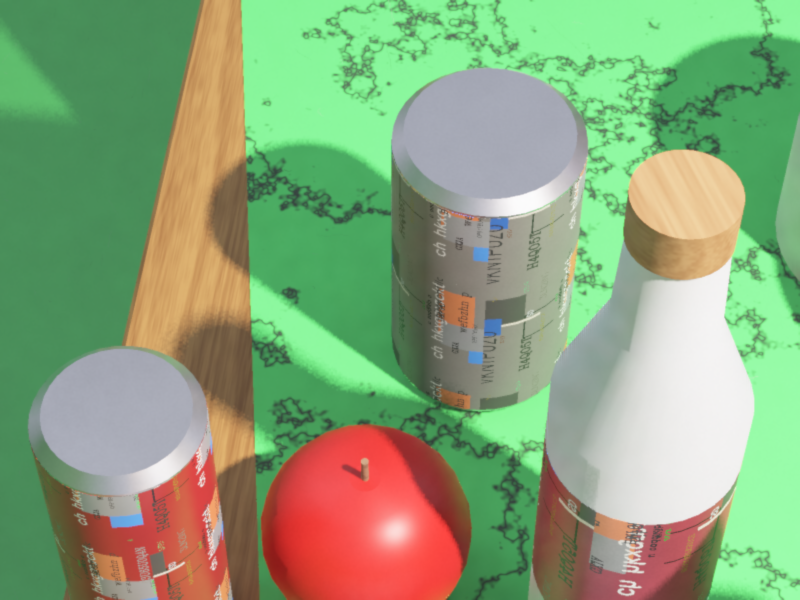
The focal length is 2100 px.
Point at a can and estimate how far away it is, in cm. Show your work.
Pixel: (484, 235)
Edge pixels: (391, 239), (577, 239)
Span in pixels = 577 − 391 = 186 px
Actual span ≈ 6.4 cm
Depth = focal length × actual span ÷ span in pixels = 2100 × 6.4 ÷ 186 = 72.3 cm
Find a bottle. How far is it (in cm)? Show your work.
Pixel: (649, 403)
Edge pixels: (554, 369), (751, 389)
Span in pixels = √((751 − 554)² + (389 − 369)²) = 198 px
Actual span ≈ 5.7 cm
Depth = focal length × actual span ÷ span in pixels = 2100 × 5.7 ÷ 198 = 60.5 cm
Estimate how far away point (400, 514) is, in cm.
67.8
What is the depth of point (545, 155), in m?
0.692
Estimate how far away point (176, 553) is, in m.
0.641
